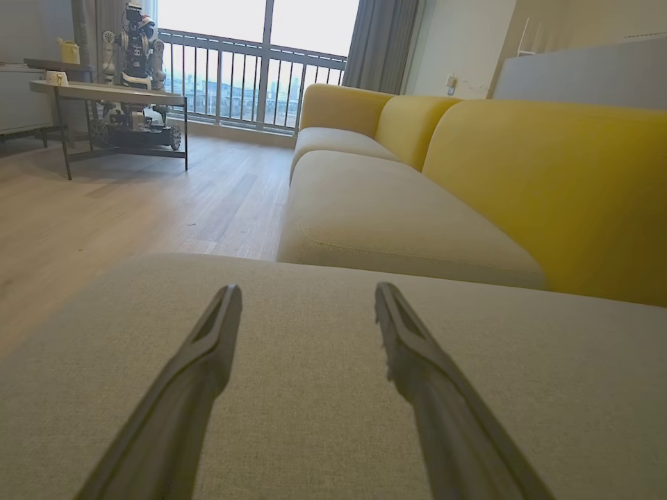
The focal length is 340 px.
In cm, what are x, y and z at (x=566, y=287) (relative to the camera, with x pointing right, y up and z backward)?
(48.8, -7.9, -74.5)

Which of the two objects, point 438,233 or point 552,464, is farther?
point 438,233

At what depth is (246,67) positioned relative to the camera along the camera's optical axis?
11.067 ft

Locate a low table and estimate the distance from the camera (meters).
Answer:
[108,94], 1.626 meters

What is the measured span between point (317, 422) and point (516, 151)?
0.971 m

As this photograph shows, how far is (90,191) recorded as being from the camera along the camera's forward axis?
62.41 inches

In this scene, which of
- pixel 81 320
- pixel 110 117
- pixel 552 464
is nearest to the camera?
pixel 552 464

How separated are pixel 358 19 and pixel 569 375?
12.056ft

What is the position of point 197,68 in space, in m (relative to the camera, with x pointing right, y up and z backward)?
(-1.410, 1.895, -3.334)

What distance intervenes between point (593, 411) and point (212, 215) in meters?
1.522

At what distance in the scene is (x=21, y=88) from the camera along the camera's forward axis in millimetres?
1824

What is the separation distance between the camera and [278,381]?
0.279 meters

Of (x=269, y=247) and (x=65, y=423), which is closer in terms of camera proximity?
(x=65, y=423)

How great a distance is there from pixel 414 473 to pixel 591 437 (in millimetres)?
161

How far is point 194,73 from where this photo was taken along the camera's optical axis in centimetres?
334.8

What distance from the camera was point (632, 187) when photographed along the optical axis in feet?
2.113

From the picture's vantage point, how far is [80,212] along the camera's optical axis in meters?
1.354

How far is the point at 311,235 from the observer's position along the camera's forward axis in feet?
2.299
